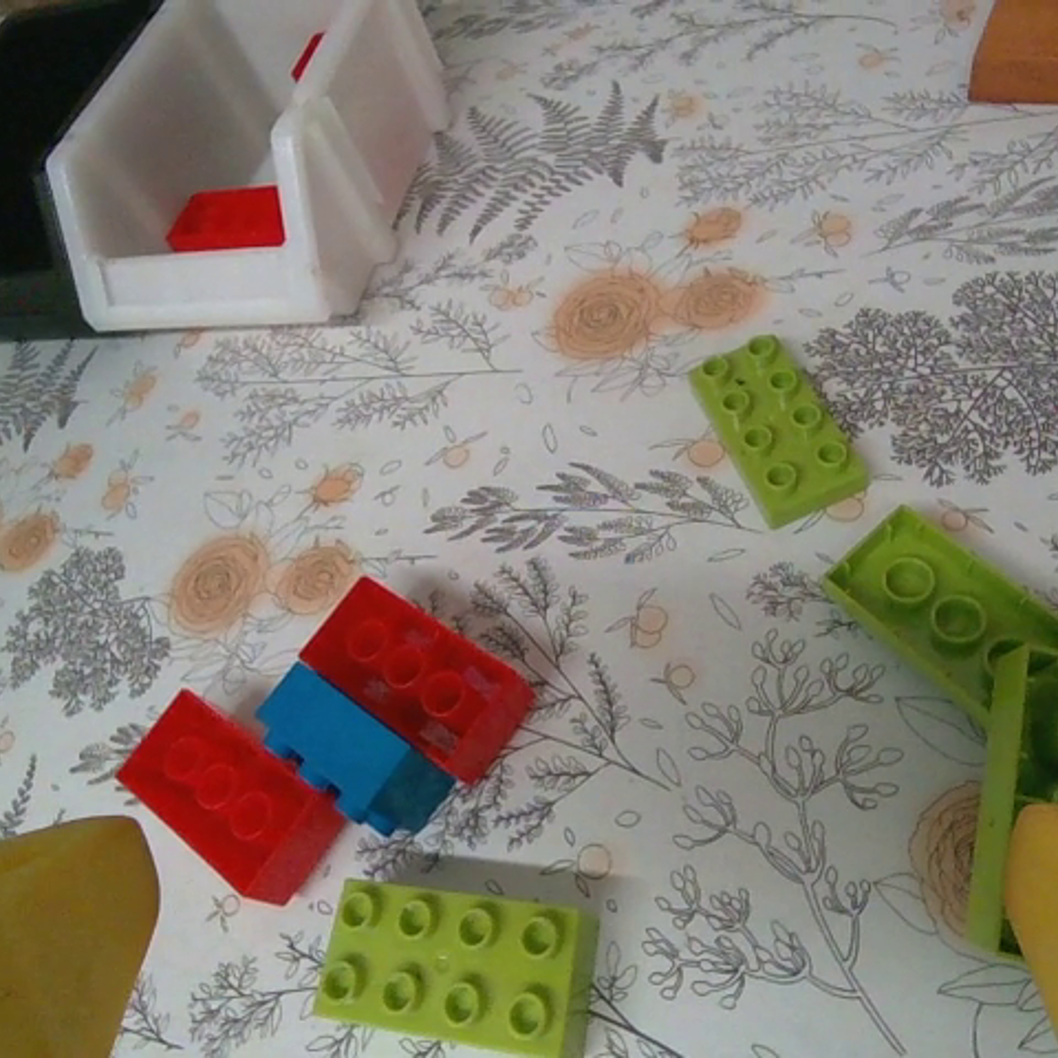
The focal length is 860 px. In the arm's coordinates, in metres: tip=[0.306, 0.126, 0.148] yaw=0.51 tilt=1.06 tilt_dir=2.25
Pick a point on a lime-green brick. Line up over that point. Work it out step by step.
Lime-green brick: at (909, 583)
Where the gripper would land: (743, 987)
Gap right in the picture ≈ 0.057 m
Gap up in the picture ≈ 0.092 m
Picture right, in the arm's axes = (cos(yaw), sin(yaw)) = (cos(0.51), sin(0.51)) = (0.873, 0.488)
Picture up, in the arm's axes = (-sin(yaw), cos(yaw)) = (-0.488, 0.873)
Move = gap right · picture right + gap up · picture up = 0.057 · (0.873, 0.488) + 0.092 · (-0.488, 0.873) = (0.005, 0.108) m
New position = tip + move = (0.306, 0.126) + (0.005, 0.108) = (0.311, 0.234) m
Distance to move = √(0.005² + 0.108²) = 0.108 m
Lined up before moving (within 0.02 m)? 0.108 ≥ 0.02, so no
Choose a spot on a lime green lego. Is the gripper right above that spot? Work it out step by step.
Lime green lego: at (479, 970)
Where the gripper would land: (743, 987)
Gap right in the picture ≈ -0.058 m
Gap up in the picture ≈ 0.004 m
Picture right, in the arm's axes = (cos(yaw), sin(yaw)) = (cos(0.51), sin(0.51)) = (0.873, 0.488)
Picture up, in the arm's axes = (-sin(yaw), cos(yaw)) = (-0.488, 0.873)
Move = gap right · picture right + gap up · picture up = -0.058 · (0.873, 0.488) + 0.004 · (-0.488, 0.873) = (-0.053, -0.025) m
New position = tip + move = (0.306, 0.126) + (-0.053, -0.025) = (0.253, 0.101) m
Distance to move = √((-0.053)² + (-0.025)²) = 0.059 m
Lined up (within 0.02 m)? 0.059 ≥ 0.02, so no
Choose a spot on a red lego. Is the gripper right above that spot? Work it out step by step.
Red lego: at (208, 781)
Where the gripper would land: (743, 987)
Gap right in the picture ≈ -0.140 m
Gap up in the picture ≈ 0.055 m
Picture right, in the arm's axes = (cos(yaw), sin(yaw)) = (cos(0.51), sin(0.51)) = (0.873, 0.488)
Picture up, in the arm's axes = (-sin(yaw), cos(yaw)) = (-0.488, 0.873)
Move = gap right · picture right + gap up · picture up = -0.140 · (0.873, 0.488) + 0.055 · (-0.488, 0.873) = (-0.149, -0.020) m
New position = tip + move = (0.306, 0.126) + (-0.149, -0.020) = (0.157, 0.106) m
Distance to move = √((-0.149)² + (-0.020)²) = 0.150 m
Lined up (within 0.02 m)? 0.150 ≥ 0.02, so no
